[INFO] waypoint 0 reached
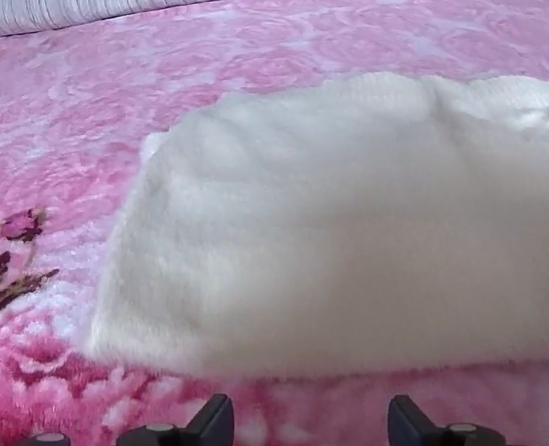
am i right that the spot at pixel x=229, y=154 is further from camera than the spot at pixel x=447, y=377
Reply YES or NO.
YES
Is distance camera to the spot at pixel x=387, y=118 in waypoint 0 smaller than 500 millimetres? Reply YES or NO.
YES
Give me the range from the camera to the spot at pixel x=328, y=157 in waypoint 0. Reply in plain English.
From where the picture was taken, the spot at pixel x=328, y=157 in waypoint 0 is about 316 millimetres away.
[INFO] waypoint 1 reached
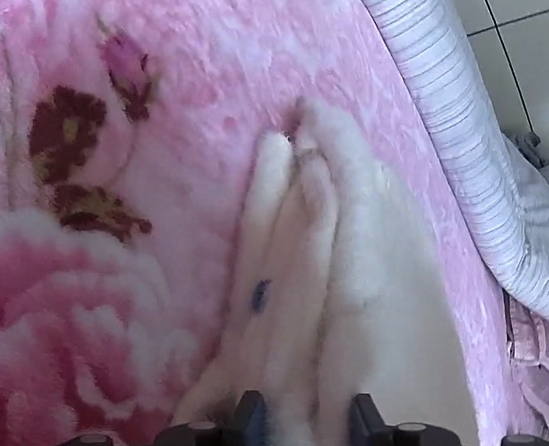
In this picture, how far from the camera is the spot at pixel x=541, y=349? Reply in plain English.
The distance between the camera and the spot at pixel x=541, y=349 comes out to 1039 millimetres.
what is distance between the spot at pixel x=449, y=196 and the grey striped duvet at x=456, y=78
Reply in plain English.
The 3D distance between the spot at pixel x=449, y=196 and the grey striped duvet at x=456, y=78 comes to 216 millimetres.
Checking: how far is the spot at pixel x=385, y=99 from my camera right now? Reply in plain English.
Measured from the camera, the spot at pixel x=385, y=99 is 674 millimetres away.
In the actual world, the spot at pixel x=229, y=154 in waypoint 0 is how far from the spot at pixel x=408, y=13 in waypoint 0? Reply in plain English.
A straight line from the spot at pixel x=229, y=154 in waypoint 0 to the spot at pixel x=408, y=13 in waypoint 0 would be 500 millimetres long.
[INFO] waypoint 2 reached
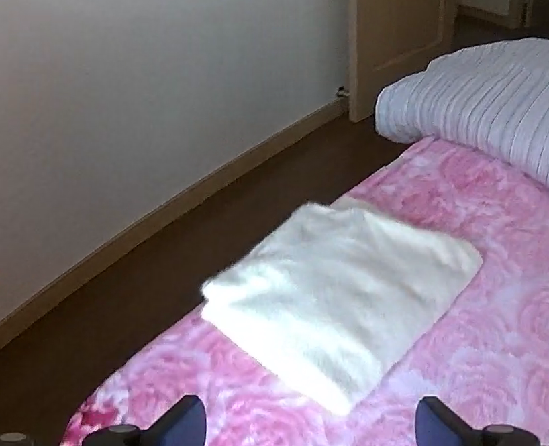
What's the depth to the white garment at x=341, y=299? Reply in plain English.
Seen from the camera, the white garment at x=341, y=299 lies at a depth of 591 millimetres.
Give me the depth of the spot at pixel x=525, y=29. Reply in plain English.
The spot at pixel x=525, y=29 is at a depth of 2811 millimetres.
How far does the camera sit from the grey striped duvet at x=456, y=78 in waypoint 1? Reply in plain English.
In camera coordinates, the grey striped duvet at x=456, y=78 in waypoint 1 has a depth of 794 millimetres.
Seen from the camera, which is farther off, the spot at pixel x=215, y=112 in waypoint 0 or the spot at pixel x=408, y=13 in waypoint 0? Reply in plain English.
Comparing the spot at pixel x=408, y=13 in waypoint 0 and the spot at pixel x=215, y=112 in waypoint 0, the more distant object is the spot at pixel x=408, y=13 in waypoint 0.
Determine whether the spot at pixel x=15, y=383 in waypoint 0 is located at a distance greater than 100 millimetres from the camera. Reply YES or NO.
YES
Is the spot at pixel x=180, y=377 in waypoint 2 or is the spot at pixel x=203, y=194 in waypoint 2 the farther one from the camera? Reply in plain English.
Depth comparison of the spot at pixel x=180, y=377 in waypoint 2 and the spot at pixel x=203, y=194 in waypoint 2: the farther is the spot at pixel x=203, y=194 in waypoint 2.
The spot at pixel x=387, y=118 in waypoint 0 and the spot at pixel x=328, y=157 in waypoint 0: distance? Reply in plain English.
In the real scene, the spot at pixel x=387, y=118 in waypoint 0 and the spot at pixel x=328, y=157 in waypoint 0 are separated by 75 millimetres, point to point.
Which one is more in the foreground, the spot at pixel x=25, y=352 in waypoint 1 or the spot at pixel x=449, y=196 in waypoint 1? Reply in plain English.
In the depth comparison of the spot at pixel x=25, y=352 in waypoint 1 and the spot at pixel x=449, y=196 in waypoint 1, the closer one is the spot at pixel x=25, y=352 in waypoint 1.
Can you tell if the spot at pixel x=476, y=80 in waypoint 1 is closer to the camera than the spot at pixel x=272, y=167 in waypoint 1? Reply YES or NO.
NO
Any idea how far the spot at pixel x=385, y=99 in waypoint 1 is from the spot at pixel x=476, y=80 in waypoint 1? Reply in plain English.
The distance from the spot at pixel x=385, y=99 in waypoint 1 to the spot at pixel x=476, y=80 in waypoint 1 is 400 millimetres.
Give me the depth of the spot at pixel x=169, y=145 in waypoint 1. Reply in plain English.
Along the camera's viewing axis, the spot at pixel x=169, y=145 in waypoint 1 is 225 millimetres out.
